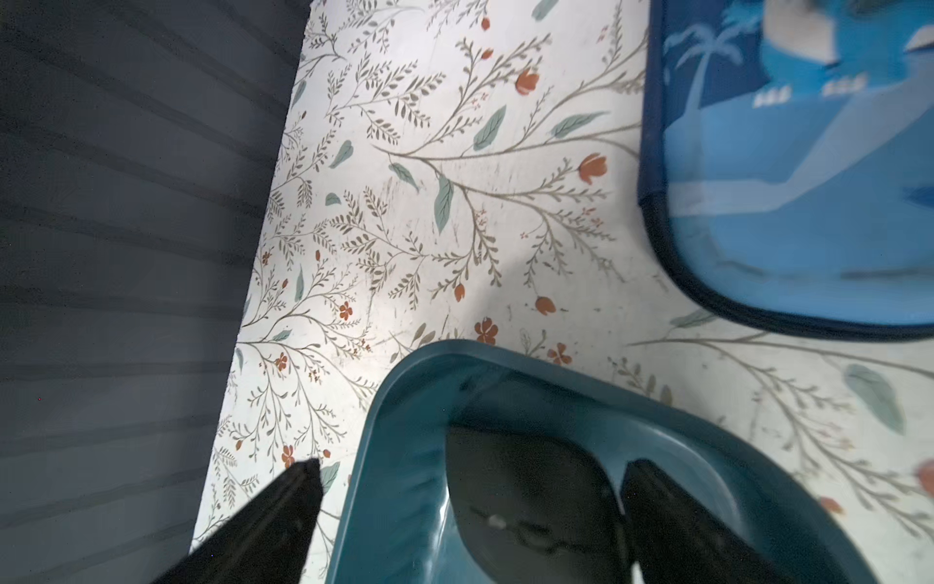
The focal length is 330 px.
how much sideways and how much vertical for the gripper to target the blue case located at (808,201)
right by 112mm, then up by 64mm
How far forward must the end effector still travel before its fingertips draw even with the blue case located at (808,201)?
46mm
